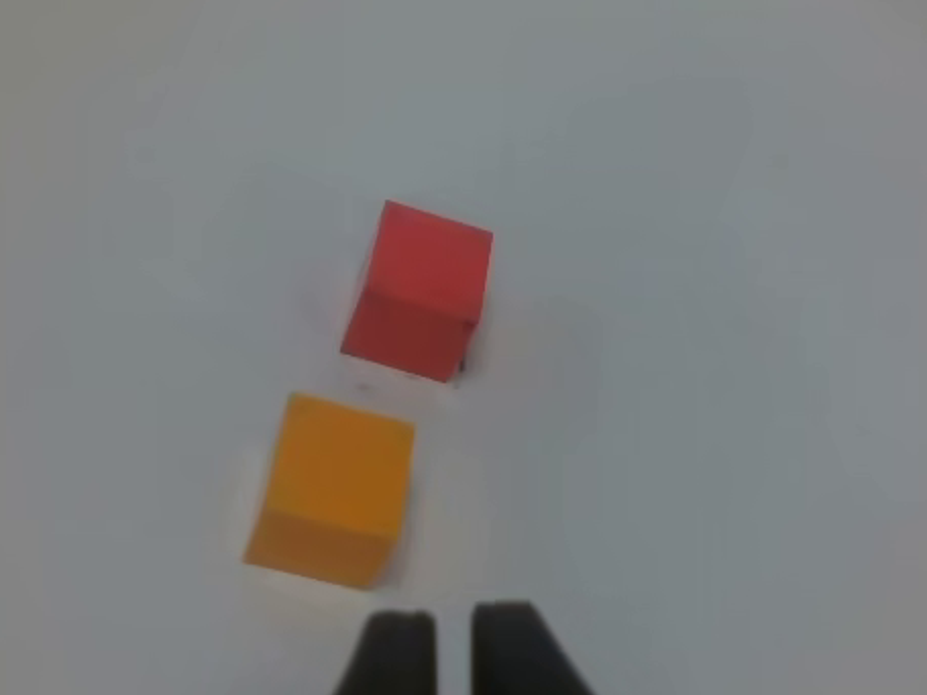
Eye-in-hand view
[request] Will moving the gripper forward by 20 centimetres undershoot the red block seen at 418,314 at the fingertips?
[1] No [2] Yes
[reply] [2]
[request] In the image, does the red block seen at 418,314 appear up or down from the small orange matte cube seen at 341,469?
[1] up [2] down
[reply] [1]
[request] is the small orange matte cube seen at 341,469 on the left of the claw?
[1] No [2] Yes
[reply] [2]
